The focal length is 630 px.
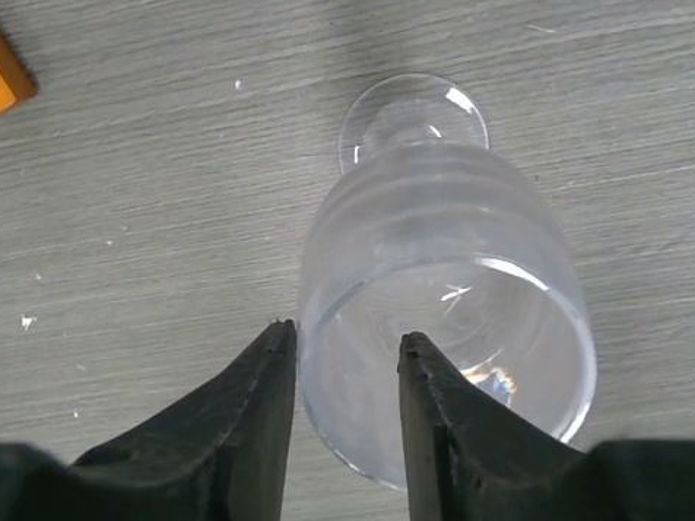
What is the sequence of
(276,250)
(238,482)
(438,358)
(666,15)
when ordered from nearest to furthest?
(238,482), (438,358), (666,15), (276,250)

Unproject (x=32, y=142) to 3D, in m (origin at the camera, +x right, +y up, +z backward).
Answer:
(-0.145, 0.055, -0.293)

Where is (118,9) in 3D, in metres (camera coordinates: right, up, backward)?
(-0.096, 0.106, -0.267)

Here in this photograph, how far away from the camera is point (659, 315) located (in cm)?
31.2

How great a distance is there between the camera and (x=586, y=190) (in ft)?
0.944

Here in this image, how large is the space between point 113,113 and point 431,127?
143mm

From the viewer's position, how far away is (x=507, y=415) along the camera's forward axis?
0.295 ft

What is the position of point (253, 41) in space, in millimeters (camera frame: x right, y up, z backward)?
(-40, 93, -269)

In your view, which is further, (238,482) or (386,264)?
(386,264)

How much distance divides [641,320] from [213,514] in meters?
0.294

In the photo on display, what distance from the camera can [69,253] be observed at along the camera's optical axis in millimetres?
315

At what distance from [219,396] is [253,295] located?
223mm

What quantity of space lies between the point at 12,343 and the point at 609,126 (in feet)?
1.049

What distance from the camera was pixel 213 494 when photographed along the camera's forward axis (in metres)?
0.068

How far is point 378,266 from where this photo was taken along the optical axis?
137 millimetres

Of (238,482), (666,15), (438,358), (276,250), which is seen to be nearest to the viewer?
(238,482)

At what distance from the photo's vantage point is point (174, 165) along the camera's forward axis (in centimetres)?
29.4

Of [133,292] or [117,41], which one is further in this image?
[133,292]

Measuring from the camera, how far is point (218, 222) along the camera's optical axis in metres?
0.304

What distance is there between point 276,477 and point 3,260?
0.260 meters

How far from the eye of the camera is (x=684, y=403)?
33.3 centimetres

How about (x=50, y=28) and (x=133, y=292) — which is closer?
(x=50, y=28)

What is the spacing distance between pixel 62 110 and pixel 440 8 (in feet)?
0.567
